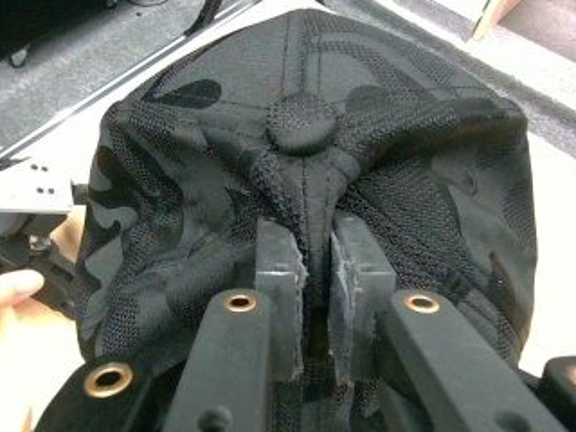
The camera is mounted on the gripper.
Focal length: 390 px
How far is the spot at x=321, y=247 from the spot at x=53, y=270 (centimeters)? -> About 27.6 centimeters
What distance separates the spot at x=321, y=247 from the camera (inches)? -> About 3.7 inches
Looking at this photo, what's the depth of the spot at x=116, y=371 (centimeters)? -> About 5.7 centimeters
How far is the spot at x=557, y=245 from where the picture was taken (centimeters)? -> About 38.8 centimeters
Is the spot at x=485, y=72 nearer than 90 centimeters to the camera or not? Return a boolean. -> False
